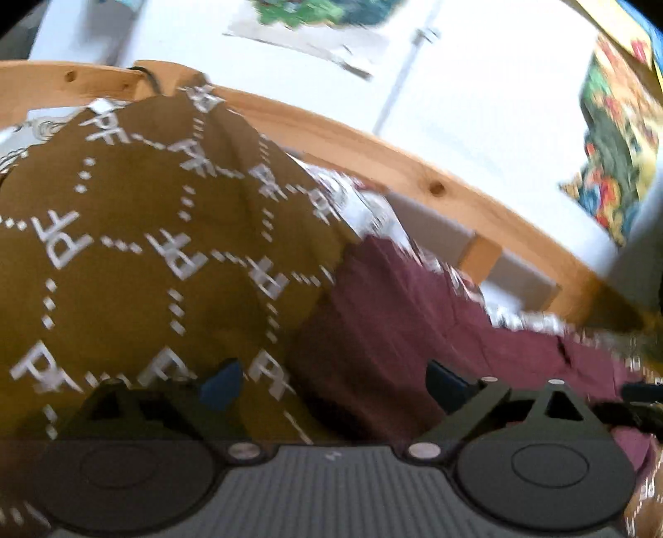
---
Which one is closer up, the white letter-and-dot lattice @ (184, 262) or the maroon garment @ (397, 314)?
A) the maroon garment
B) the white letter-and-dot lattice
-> B
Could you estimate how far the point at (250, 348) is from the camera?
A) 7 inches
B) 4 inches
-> A
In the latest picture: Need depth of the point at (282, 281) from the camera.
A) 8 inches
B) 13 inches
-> A
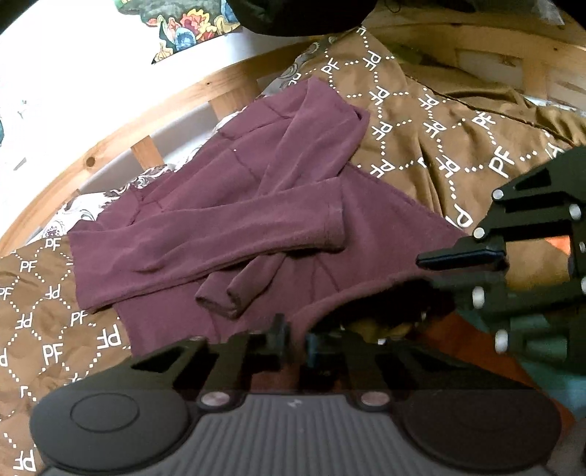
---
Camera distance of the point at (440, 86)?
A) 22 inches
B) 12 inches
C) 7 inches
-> B
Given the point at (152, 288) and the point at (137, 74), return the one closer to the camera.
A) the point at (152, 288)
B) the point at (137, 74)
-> A
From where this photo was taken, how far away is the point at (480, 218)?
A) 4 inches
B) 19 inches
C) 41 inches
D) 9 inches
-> D
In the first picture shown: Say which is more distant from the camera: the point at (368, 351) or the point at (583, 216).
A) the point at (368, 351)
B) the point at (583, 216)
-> B
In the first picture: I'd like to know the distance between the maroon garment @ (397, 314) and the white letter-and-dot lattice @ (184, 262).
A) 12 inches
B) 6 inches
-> B
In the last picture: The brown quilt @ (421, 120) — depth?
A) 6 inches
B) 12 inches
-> B
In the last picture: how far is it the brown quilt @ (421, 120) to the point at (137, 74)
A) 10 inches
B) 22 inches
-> B
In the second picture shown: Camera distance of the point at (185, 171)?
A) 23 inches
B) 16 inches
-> B
